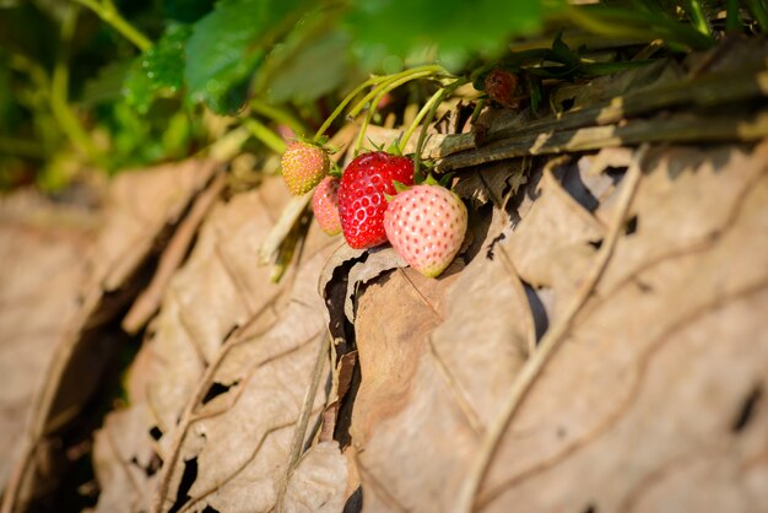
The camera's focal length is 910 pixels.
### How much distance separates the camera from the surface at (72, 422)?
396 millimeters.

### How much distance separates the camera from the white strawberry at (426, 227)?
260 millimeters.

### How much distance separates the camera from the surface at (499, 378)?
227 millimeters.

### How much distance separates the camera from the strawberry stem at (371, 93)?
292 millimeters.

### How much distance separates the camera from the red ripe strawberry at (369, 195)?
277 millimeters.

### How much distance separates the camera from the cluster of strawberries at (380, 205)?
278 millimeters.

